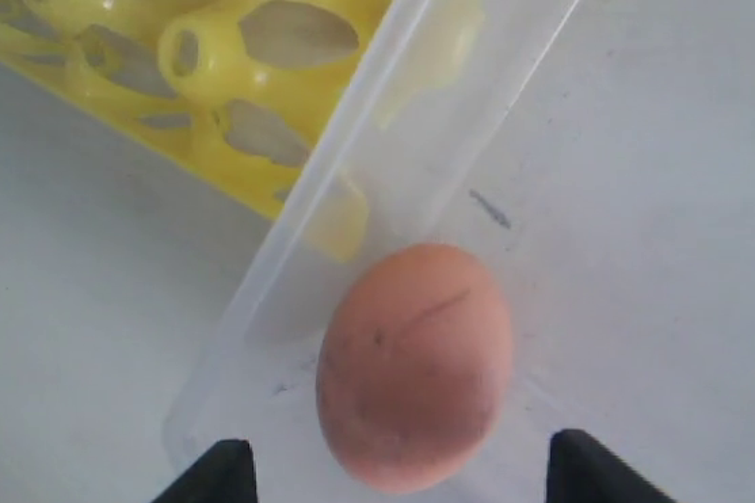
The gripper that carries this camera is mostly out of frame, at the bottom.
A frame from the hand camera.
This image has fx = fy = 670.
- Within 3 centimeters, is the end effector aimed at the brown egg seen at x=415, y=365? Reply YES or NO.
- YES
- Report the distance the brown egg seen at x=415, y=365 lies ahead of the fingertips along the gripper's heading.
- 2.5 centimeters
